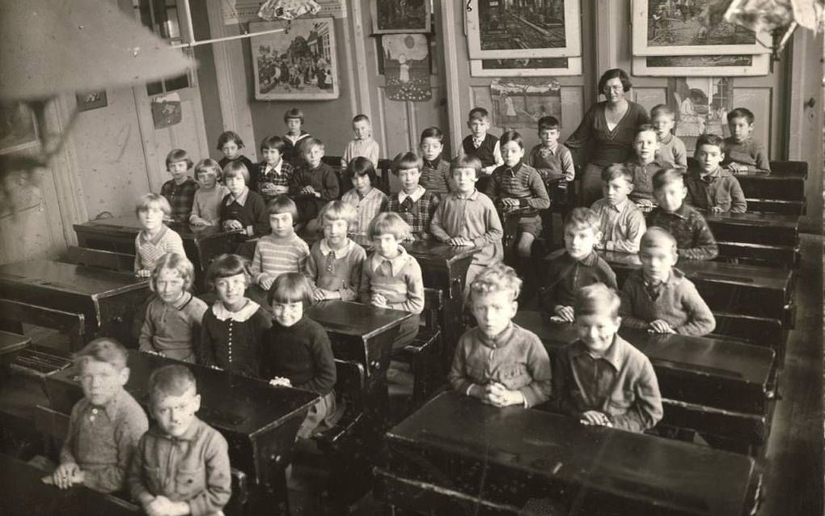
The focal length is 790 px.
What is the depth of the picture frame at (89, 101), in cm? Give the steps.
Endpoints: (76, 103), (107, 99)
Actual size ≈ 12.5 cm
Size in the image = √((107 - 76)² + (103 - 99)²) = 31 px
Distance = focal length · actual size / size in the image = 790 · 12.5 / 31 = 318.5 cm
